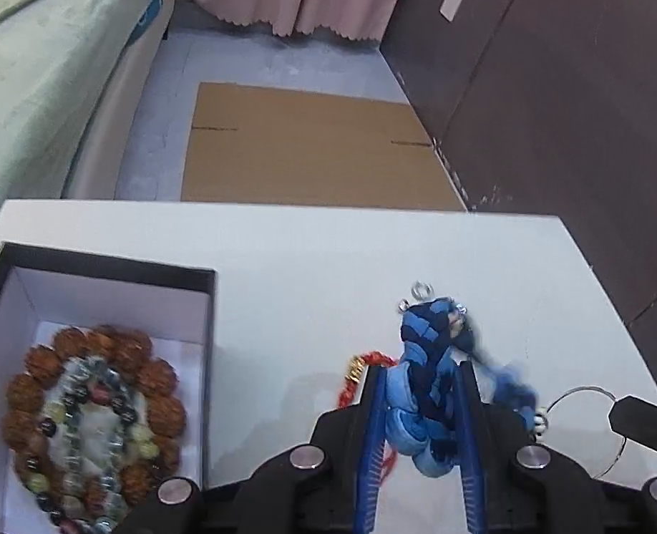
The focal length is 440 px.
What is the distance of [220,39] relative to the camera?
1405mm

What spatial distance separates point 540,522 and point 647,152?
72.2 centimetres

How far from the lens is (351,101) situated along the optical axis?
1.290 meters

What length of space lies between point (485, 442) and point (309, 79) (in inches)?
55.38

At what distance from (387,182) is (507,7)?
53.7 centimetres

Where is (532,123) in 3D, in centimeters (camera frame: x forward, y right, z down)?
(82.5, 42.2, -30.9)

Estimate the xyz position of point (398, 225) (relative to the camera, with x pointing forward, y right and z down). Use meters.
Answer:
(0.300, 0.048, -0.029)

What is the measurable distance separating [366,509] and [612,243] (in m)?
0.745

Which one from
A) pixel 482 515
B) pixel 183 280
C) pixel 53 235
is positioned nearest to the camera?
pixel 482 515

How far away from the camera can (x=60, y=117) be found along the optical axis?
37.1cm

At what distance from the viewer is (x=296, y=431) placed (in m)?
0.196

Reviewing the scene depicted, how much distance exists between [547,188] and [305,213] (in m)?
0.685

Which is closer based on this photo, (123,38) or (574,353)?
(574,353)

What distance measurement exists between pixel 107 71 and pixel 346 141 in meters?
0.710

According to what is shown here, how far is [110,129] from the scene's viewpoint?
2.026 feet

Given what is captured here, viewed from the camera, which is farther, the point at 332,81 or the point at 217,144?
the point at 332,81

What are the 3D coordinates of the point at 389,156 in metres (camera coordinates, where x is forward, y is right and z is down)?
(1.138, 0.157, -0.294)

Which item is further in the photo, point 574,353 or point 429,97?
point 429,97

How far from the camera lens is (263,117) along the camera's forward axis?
1140 millimetres

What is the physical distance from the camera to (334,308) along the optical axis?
0.805ft

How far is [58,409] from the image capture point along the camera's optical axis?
5.53 inches

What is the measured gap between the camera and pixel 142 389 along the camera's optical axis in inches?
6.99

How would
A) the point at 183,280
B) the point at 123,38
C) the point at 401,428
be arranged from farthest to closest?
1. the point at 123,38
2. the point at 183,280
3. the point at 401,428
